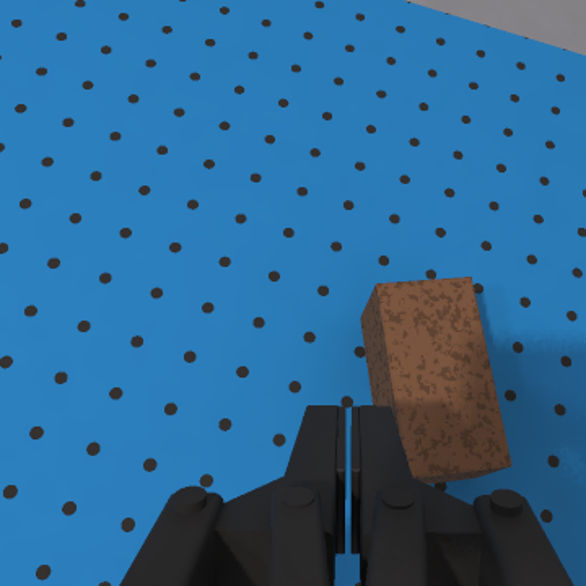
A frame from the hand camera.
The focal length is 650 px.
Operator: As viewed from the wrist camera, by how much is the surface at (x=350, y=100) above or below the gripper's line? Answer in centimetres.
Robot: Up by 6.6 cm
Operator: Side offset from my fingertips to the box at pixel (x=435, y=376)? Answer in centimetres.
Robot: Right by 2.6 cm
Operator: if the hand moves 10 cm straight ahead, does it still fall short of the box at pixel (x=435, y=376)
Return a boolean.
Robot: False
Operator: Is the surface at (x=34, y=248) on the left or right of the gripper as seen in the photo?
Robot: Left
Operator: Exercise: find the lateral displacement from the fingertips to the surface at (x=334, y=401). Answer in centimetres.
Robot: Left by 0.5 cm
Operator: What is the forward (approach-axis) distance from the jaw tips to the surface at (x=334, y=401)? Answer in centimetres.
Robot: About 9.5 cm
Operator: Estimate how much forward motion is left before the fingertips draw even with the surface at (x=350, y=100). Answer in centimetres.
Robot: About 17.6 cm
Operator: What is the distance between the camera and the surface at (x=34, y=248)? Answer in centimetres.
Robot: About 23.6 cm
